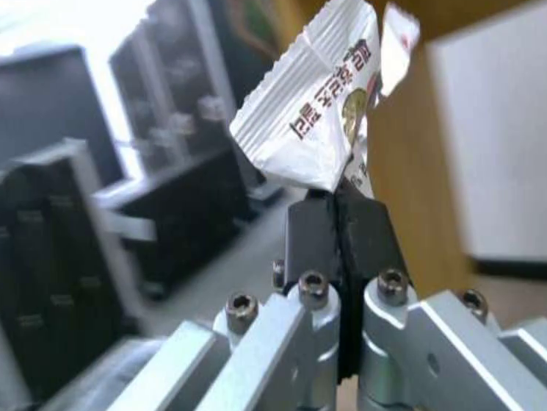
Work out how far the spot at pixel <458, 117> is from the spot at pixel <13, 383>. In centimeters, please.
151.1
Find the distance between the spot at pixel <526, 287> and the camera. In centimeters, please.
84.7
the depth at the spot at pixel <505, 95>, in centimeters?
79.8
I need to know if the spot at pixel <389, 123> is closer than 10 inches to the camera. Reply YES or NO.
NO.
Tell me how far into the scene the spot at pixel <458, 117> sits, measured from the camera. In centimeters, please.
89.3
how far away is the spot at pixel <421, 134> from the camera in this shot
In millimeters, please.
620
